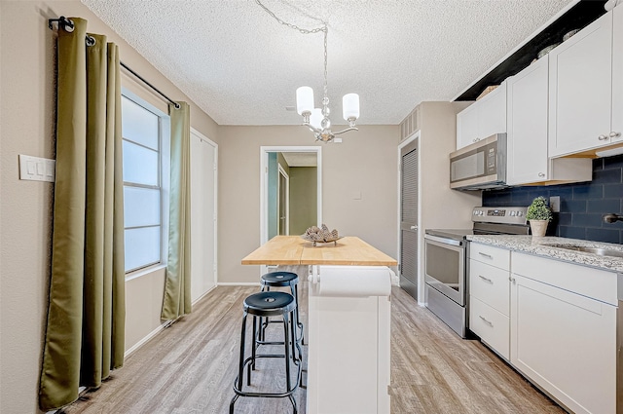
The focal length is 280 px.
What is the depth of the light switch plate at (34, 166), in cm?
146.6
